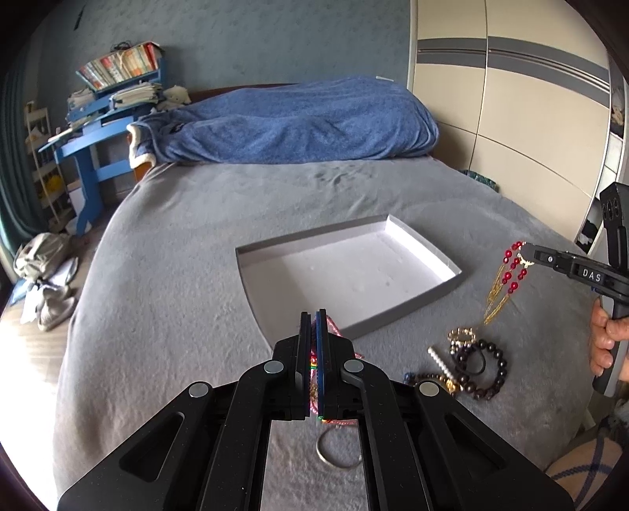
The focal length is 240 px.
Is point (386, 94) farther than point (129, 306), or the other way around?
point (386, 94)

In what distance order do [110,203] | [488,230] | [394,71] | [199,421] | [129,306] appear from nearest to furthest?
1. [199,421]
2. [129,306]
3. [488,230]
4. [110,203]
5. [394,71]

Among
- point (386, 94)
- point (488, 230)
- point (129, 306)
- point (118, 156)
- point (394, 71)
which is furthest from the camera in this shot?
point (394, 71)

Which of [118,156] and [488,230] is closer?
[488,230]

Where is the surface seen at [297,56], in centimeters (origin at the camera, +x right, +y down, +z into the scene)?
(-12.1, -143.2, 125.6)

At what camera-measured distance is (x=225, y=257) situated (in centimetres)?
38.7

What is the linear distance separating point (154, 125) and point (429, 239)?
3.449 ft

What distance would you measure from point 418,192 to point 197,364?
69.3 centimetres

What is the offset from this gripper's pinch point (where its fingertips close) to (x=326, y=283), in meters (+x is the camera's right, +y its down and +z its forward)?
(0.018, -0.001, 0.212)

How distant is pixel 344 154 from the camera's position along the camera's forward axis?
934 mm

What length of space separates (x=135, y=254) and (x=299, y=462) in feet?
1.41

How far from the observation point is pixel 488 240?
0.46 m

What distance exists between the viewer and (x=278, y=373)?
0.243 feet

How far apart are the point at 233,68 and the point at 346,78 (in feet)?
2.55

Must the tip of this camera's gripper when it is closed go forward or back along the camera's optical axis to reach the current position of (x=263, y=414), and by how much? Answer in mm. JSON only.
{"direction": "back", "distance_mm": 73}

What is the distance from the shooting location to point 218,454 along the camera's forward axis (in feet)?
0.13

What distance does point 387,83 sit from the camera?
101.8 cm

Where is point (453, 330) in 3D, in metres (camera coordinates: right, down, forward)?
(0.184, 0.094, 0.275)

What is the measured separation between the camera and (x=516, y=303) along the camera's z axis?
305 mm

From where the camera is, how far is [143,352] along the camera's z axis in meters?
0.23

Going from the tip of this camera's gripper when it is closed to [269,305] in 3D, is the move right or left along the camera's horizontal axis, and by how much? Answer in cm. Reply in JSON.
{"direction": "left", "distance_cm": 5.9}

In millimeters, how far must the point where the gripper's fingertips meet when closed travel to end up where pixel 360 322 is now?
128

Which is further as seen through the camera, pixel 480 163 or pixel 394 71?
pixel 394 71

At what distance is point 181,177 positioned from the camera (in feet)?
2.34

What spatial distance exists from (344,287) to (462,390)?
21.1 centimetres

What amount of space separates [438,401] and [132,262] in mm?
473

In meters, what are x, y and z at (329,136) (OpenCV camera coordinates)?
(0.063, -0.514, 0.913)
